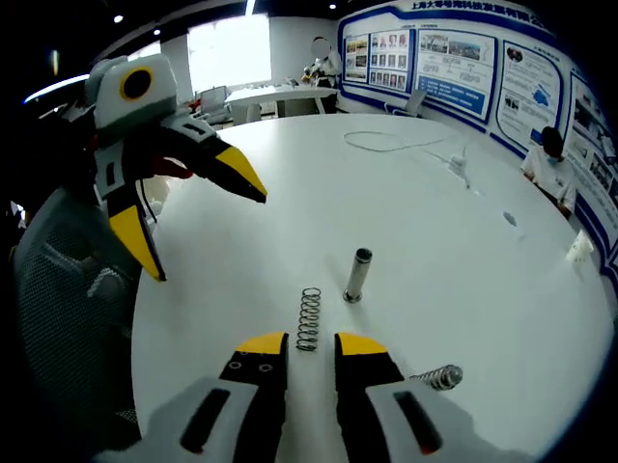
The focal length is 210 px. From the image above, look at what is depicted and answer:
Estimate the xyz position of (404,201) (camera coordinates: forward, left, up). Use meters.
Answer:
(0.270, -0.132, 0.054)

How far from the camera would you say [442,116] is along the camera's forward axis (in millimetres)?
1734

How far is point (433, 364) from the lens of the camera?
0.120 meters

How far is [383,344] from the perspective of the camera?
138 mm

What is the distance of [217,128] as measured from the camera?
203.1cm

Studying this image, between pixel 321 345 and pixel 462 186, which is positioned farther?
pixel 462 186

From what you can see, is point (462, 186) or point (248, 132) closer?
point (462, 186)

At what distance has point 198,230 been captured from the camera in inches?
9.17

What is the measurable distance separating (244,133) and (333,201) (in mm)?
427

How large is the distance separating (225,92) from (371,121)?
9.899ft

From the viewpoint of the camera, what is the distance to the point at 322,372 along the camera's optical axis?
0.125 m

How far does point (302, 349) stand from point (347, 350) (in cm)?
7.1

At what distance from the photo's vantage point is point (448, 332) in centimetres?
13.7

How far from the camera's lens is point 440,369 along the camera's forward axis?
0.081 meters

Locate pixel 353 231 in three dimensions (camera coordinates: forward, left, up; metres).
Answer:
(0.228, -0.047, 0.008)

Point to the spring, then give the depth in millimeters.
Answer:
(309, 318), 155 millimeters

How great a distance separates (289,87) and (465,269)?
9.346 ft

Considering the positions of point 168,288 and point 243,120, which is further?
point 243,120
